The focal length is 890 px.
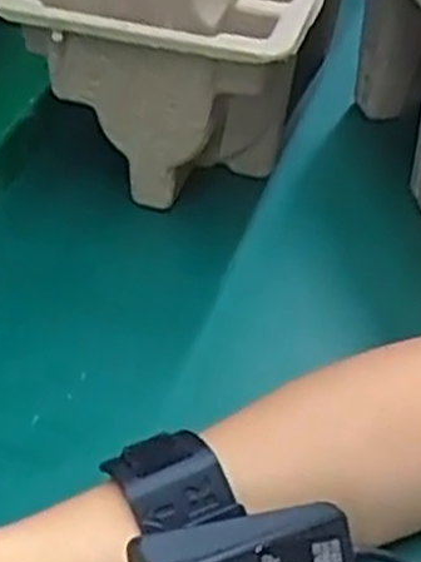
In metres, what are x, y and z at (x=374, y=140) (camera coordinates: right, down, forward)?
(0.094, -0.081, 0.553)

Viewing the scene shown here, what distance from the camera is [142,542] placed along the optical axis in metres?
0.271

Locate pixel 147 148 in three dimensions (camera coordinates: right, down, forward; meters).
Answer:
(-0.032, -0.065, 0.454)

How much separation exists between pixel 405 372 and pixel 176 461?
9.5cm

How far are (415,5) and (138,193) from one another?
158 millimetres

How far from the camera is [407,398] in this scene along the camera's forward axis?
33.4 centimetres

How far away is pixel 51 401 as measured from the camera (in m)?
0.392

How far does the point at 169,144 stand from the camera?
1.471 feet

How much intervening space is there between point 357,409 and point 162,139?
180 mm

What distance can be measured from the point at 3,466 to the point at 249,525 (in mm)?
130

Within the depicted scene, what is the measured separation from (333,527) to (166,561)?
57 millimetres

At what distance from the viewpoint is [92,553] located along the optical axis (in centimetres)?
28.9

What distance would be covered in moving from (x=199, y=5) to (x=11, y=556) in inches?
14.22

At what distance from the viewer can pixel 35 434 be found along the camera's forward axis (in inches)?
14.92

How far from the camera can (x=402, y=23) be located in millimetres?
462

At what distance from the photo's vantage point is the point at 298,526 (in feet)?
0.913

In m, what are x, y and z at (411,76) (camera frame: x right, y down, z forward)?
(0.105, -0.107, 0.507)

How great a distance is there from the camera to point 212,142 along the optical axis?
479mm
